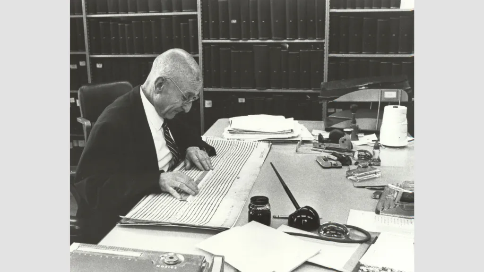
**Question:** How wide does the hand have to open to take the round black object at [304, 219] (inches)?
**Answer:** 3.4 inches

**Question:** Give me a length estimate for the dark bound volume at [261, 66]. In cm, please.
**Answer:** 28.9 centimetres

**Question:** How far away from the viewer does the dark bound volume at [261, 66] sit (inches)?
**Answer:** 167.1 inches

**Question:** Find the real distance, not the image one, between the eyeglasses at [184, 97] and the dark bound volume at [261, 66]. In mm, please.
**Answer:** 2027 millimetres

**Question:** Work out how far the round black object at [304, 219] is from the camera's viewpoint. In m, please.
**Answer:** 1.777 metres

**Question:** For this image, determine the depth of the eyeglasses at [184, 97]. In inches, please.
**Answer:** 89.5 inches

